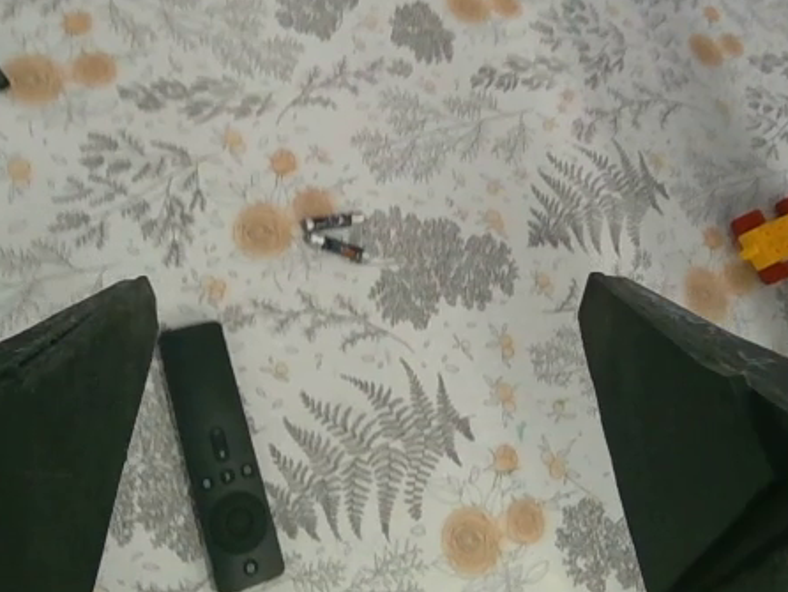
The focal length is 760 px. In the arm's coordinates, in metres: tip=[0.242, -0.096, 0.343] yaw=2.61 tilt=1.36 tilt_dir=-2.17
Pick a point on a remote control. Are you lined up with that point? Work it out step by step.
Remote control: pixel (228, 490)
Spot straight below the gripper: (175, 484)
Gap right in the picture ≈ 0.028 m
Gap up in the picture ≈ -0.003 m
Picture right, in the arm's axes = (cos(yaw), sin(yaw)) = (cos(2.61), sin(2.61)) = (-0.862, 0.507)
Picture up, in the arm's axes = (-sin(yaw), cos(yaw)) = (-0.507, -0.862)
Move = gap right × picture right + gap up × picture up = 0.028 × (-0.862, 0.507) + (-0.003) × (-0.507, -0.862) = (-0.023, 0.017) m
New position = tip + move = (0.242, -0.096) + (-0.023, 0.017) = (0.219, -0.079) m
Length of the move = √((-0.023)² + 0.017²) = 0.029 m
Lined up (within 0.02 m)? 0.029 ≥ 0.02, so no
